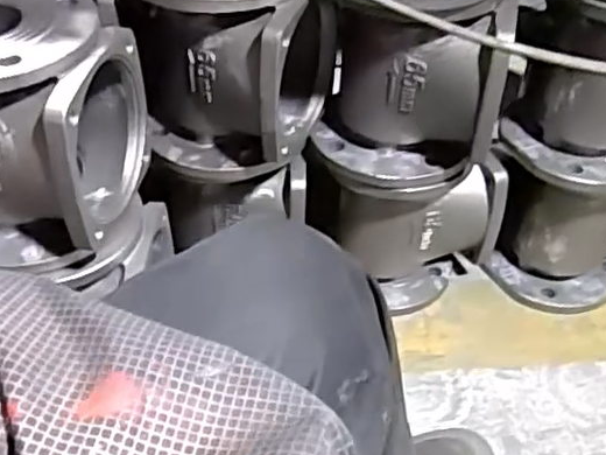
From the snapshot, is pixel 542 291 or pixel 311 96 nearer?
pixel 311 96

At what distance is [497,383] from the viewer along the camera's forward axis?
2.714ft

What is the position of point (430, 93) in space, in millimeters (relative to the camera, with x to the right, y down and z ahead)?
(123, -128, 725)

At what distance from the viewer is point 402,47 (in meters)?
0.689

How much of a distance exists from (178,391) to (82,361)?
0.033 m

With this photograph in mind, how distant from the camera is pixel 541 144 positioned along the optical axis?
0.793m

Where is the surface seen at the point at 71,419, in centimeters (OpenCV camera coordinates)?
(-7.0, 5.8, 22.6)

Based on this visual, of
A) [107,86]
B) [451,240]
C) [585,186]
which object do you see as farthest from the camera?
[451,240]

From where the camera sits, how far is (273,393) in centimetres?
24.2

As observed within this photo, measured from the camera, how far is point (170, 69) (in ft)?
2.470

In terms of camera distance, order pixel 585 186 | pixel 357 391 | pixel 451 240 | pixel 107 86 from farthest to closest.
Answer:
1. pixel 451 240
2. pixel 585 186
3. pixel 107 86
4. pixel 357 391

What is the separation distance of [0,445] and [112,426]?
0.108 ft

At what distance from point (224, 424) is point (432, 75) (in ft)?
1.757

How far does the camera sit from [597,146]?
769 millimetres

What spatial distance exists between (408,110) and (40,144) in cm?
34.6

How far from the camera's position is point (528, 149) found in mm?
797

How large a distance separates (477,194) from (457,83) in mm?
169

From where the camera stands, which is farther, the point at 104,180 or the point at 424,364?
the point at 424,364

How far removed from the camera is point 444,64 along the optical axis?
70.0cm

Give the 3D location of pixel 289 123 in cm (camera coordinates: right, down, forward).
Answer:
(-1.4, -10.7, 77.9)

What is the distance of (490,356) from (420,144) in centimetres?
26.6

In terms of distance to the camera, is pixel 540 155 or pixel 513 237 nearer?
pixel 540 155

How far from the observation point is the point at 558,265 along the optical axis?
901mm
